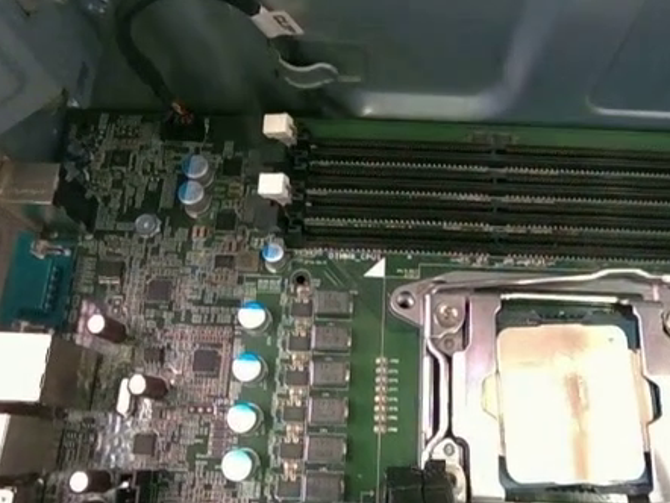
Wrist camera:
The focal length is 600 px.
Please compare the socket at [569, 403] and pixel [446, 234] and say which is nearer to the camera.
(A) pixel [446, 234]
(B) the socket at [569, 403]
B

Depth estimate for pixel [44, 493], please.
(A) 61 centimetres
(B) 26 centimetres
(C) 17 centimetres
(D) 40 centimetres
C

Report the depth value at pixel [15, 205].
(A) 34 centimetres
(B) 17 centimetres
B

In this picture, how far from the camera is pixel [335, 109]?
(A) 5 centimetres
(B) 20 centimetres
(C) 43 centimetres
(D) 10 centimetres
B

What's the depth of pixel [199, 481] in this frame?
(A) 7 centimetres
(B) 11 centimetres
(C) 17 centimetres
C

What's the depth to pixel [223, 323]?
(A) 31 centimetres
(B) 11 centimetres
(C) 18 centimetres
C

